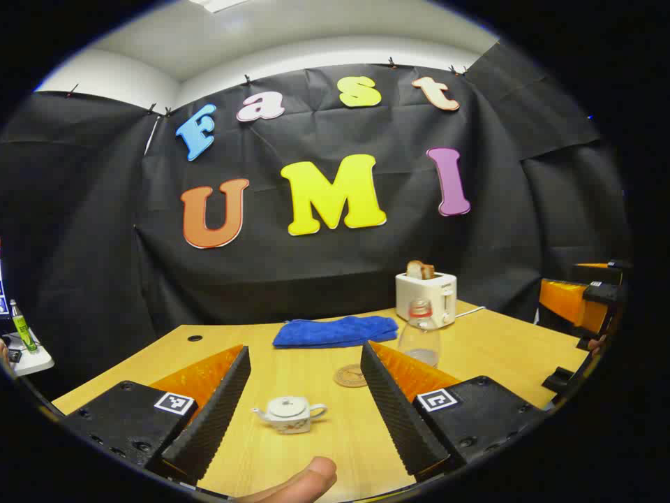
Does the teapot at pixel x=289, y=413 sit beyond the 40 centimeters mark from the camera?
no
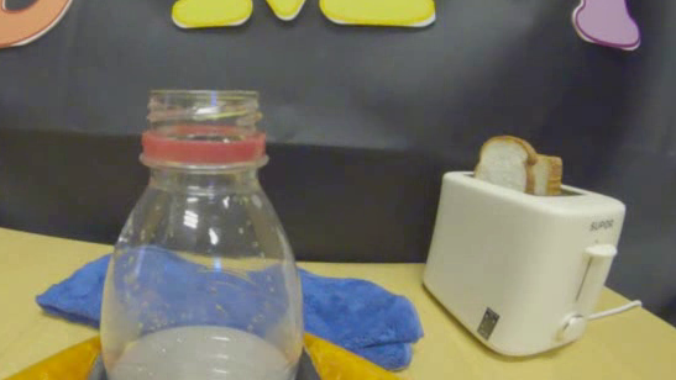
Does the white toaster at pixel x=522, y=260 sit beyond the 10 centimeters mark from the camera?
yes
